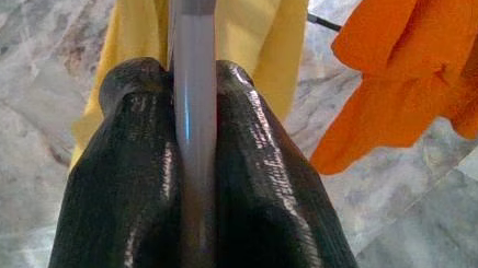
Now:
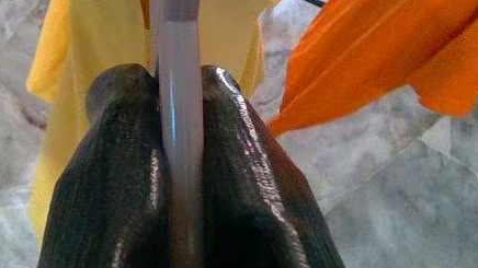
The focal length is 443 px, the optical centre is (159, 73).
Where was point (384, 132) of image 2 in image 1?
[418, 162]
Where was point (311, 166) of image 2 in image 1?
[343, 199]
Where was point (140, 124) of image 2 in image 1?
on the gripper
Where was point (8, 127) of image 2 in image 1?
[37, 167]
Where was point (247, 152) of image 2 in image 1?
on the gripper
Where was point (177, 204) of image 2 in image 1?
on the gripper
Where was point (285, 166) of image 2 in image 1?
on the gripper
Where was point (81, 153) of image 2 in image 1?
on the gripper
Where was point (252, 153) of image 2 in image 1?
on the gripper
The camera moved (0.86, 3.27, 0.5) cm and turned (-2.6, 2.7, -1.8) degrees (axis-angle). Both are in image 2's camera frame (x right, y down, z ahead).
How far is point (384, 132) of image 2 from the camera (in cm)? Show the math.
Match in image 1: (418, 162)
Lens distortion: small
With the camera's turn undone = (418, 162) rotated by (2.6, -2.7, 1.8) degrees = (386, 147)
Shift in y = 147 − 132 = 15 px
Pixels from centre = 147 − 73 = 74 px
Depth = (focal length × move down − pixels from centre × move ahead) / shift = (443 × 3.27 − 74 × 0.5) / 15 = (1448.61 − 37) / 15 = 1411.61 / 15 = 94.1 cm
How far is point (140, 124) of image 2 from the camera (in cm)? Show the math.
Match in image 1: it moves with the camera, so can't triangulate
Depth ≈ 6.8 cm
